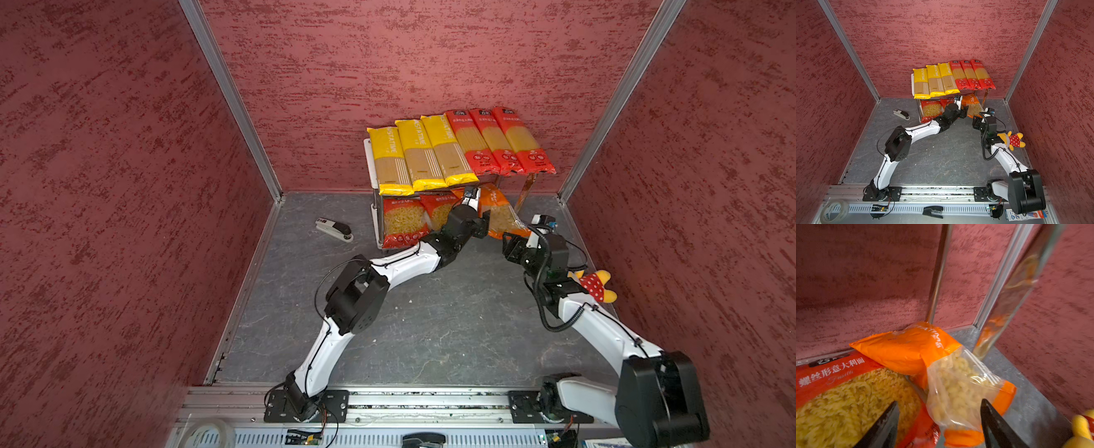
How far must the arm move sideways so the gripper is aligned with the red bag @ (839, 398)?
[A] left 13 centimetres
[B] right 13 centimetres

A

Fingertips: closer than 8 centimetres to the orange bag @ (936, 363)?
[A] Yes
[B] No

B

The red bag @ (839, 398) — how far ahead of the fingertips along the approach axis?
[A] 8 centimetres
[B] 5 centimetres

B

